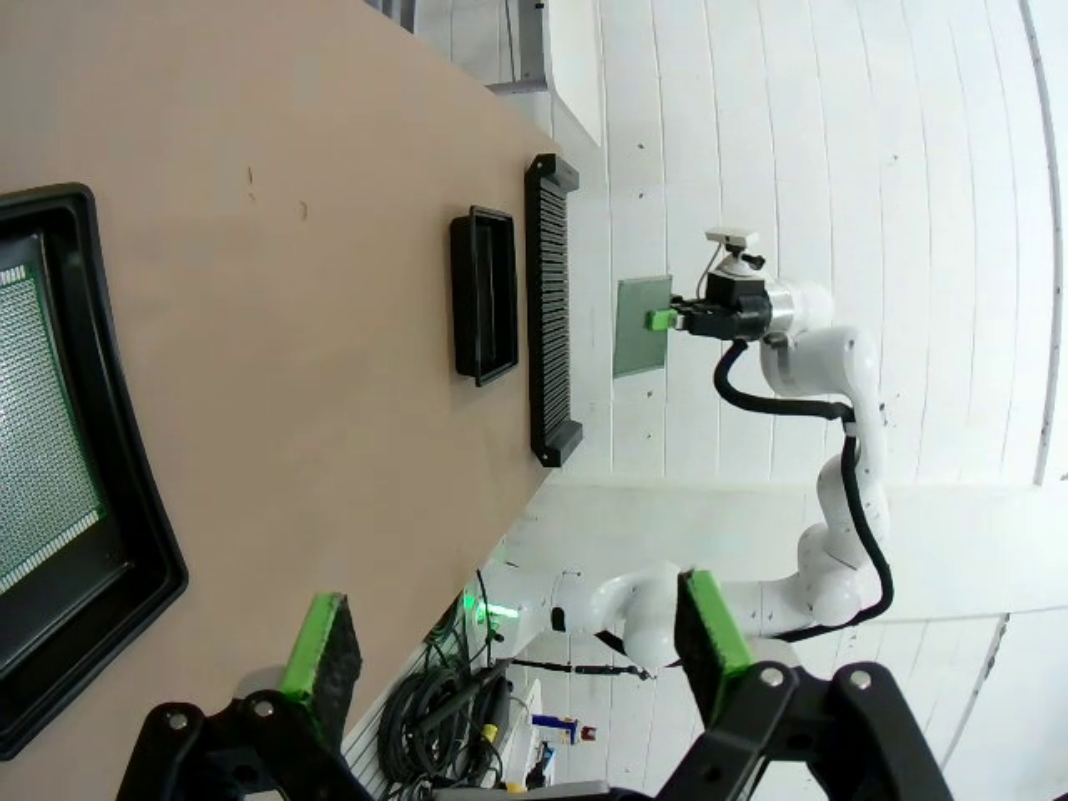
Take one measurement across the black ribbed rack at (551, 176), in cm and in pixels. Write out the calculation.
True span ≈ 47.2 cm
Edges: (551, 154), (555, 466)
Span in the image = √((555 − 551)² + (466 − 154)²) = 312 px
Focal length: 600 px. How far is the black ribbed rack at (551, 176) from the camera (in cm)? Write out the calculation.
Depth = focal length × true span ÷ span in the image = 600 × 47.2 ÷ 312 = 90.8 cm
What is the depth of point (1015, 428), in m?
1.737
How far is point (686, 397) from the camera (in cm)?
204.9
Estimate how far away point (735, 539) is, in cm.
204.1
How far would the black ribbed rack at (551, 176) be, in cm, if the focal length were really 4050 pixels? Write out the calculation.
Depth = focal length × true span ÷ span in the image = 4050 × 47.2 ÷ 312 = 612.7 cm
